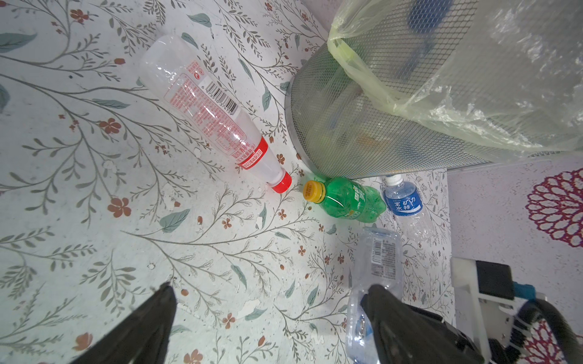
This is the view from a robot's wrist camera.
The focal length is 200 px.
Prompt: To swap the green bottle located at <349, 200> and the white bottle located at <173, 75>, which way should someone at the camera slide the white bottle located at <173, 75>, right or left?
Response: right

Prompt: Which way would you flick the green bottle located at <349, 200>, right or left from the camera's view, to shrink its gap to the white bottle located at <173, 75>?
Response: left

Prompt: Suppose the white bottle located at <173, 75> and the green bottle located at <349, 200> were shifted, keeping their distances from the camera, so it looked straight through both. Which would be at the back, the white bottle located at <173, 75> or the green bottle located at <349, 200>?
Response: the green bottle

